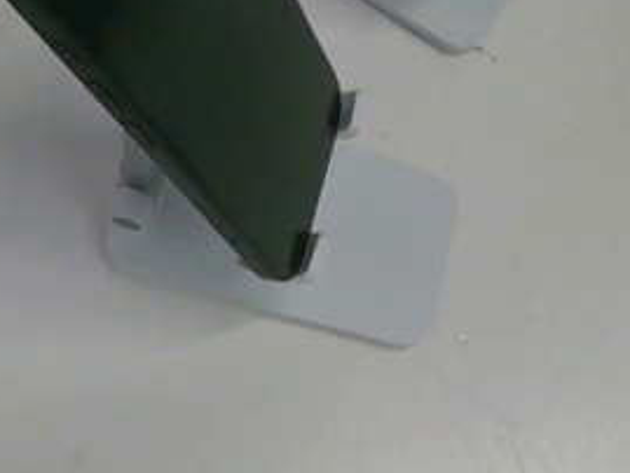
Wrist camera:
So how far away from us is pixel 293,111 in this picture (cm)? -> 29.3cm
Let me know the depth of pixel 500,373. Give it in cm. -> 35.1cm
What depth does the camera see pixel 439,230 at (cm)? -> 36.8cm
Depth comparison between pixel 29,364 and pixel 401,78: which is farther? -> Pixel 401,78
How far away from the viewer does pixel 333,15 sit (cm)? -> 39.7cm
